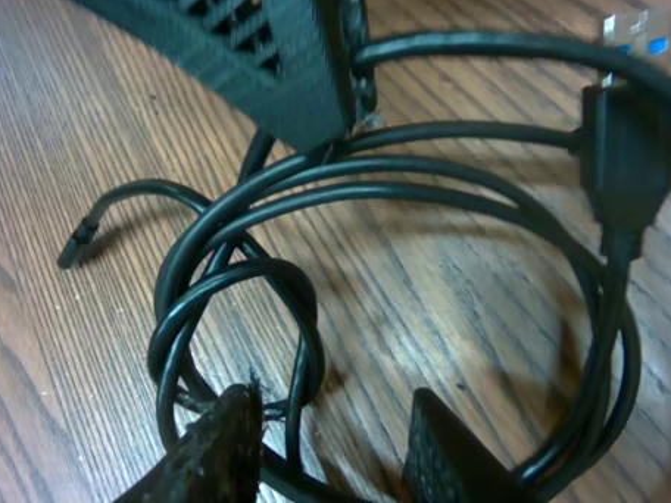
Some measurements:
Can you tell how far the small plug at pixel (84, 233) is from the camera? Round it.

approx. 20 cm

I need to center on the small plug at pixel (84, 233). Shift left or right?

left

